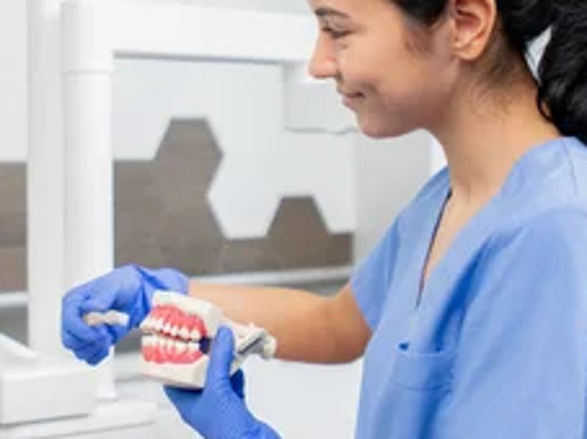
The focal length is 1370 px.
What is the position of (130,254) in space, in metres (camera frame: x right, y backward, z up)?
(-0.28, -2.35, -0.06)

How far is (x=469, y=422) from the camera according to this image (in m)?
1.07

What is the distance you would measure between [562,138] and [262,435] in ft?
1.23

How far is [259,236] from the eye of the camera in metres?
2.57

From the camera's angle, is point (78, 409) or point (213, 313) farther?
point (78, 409)

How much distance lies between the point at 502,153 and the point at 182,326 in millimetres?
328

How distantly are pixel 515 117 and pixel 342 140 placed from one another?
4.91 ft

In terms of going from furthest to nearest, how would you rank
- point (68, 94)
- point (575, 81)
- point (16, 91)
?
point (16, 91) → point (68, 94) → point (575, 81)

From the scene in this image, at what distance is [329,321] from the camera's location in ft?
5.08

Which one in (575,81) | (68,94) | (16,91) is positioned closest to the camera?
(575,81)

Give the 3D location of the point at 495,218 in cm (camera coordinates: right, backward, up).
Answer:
(16, -115, 0)

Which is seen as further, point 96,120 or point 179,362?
point 96,120

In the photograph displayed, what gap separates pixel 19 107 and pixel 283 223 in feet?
2.02

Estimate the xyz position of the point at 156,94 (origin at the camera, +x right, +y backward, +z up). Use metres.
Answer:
(-0.24, -2.41, 0.22)

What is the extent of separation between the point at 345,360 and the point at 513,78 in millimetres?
476

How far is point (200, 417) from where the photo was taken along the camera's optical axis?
1257 mm

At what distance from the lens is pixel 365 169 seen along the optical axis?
8.87 feet

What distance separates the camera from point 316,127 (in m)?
1.66

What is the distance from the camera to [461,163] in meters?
1.27

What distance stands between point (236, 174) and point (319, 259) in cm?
26

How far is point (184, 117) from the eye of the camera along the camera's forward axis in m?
2.45

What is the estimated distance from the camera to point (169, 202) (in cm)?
243

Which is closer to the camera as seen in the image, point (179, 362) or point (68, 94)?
point (179, 362)
